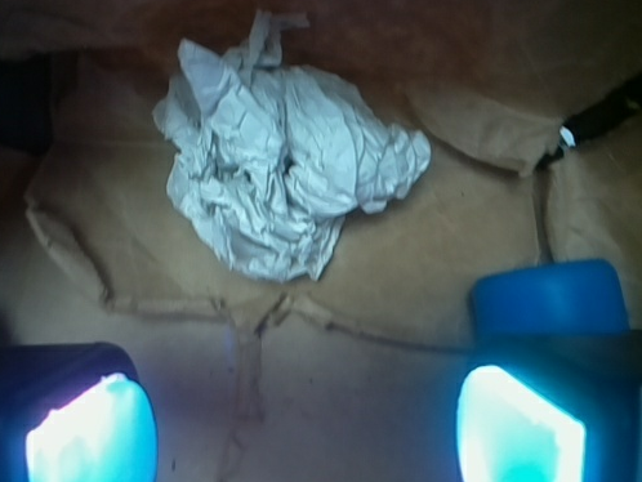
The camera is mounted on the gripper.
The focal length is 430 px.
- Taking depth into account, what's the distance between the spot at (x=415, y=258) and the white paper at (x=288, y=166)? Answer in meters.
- 0.050 m
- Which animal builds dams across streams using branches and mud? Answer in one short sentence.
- Beavers build dams from branches and mud.
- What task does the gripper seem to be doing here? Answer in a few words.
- Picking up crumpled paper
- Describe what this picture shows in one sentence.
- A crumpled white piece of paper lies on a creased brown surface, with a blue object to the right and two brightly glowing gripper tips at the bottom.
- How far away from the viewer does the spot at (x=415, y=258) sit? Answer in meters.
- 0.128 m
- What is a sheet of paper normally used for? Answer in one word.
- Writing
